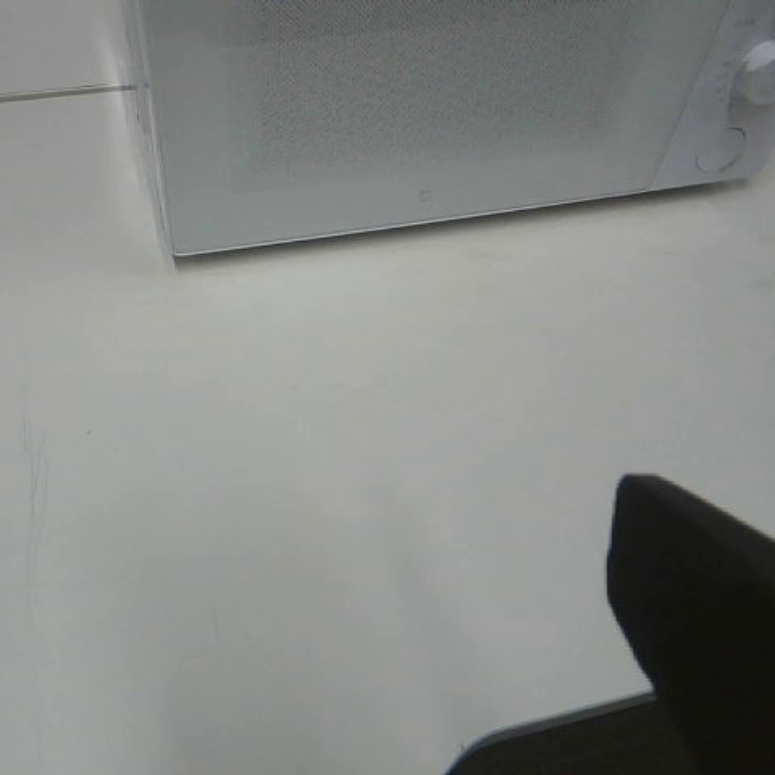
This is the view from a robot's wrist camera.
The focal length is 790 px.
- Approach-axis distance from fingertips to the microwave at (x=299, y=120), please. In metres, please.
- 0.390 m
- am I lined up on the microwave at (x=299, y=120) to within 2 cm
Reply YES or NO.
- NO
